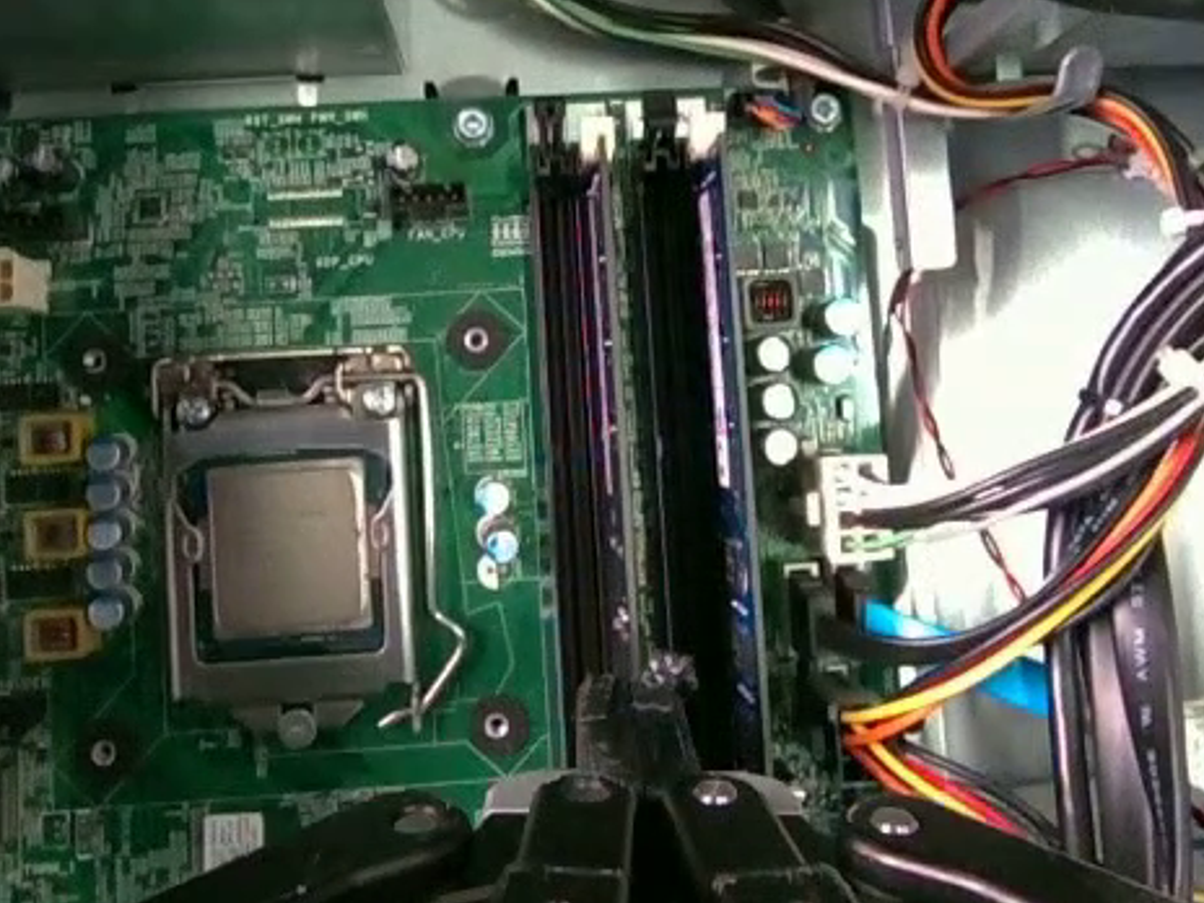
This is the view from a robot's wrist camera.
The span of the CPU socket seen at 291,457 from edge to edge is 5 cm.
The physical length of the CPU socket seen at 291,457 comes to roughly 7 cm.
